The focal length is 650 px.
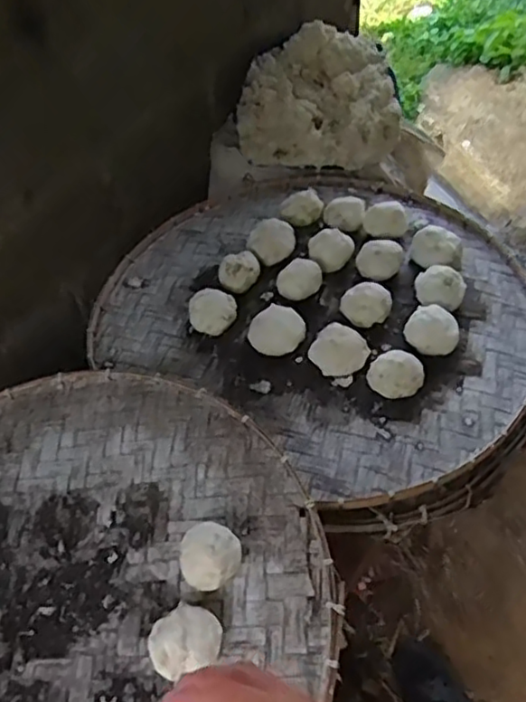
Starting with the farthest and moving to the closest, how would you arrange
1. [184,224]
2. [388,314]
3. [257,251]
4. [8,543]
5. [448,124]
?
1. [448,124]
2. [184,224]
3. [257,251]
4. [388,314]
5. [8,543]

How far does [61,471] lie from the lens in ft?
2.978

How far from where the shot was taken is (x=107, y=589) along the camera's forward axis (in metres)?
0.806

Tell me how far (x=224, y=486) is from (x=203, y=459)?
0.165 feet

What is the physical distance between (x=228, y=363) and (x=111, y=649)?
433 mm

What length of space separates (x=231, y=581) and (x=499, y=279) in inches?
26.18

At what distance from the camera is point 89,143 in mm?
1142

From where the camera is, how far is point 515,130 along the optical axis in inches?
97.67

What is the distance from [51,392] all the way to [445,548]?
98.1cm

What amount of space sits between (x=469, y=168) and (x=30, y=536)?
212.6cm

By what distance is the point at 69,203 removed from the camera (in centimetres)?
115.8

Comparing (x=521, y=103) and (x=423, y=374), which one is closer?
(x=423, y=374)

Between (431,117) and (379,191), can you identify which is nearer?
(379,191)

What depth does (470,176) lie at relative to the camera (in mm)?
2410

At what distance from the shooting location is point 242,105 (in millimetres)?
1353

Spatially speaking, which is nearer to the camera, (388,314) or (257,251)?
(388,314)

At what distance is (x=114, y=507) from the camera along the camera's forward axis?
0.863 m

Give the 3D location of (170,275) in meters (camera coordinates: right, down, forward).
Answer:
(-0.165, -0.134, 1.168)

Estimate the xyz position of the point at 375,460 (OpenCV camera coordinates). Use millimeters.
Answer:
(153, 149, 881)

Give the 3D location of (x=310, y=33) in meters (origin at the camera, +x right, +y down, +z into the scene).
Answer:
(0.098, -0.655, 1.358)

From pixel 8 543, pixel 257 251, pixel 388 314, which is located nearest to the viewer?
pixel 8 543

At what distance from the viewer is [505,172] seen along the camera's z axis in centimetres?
235.9

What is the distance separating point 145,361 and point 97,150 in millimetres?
406
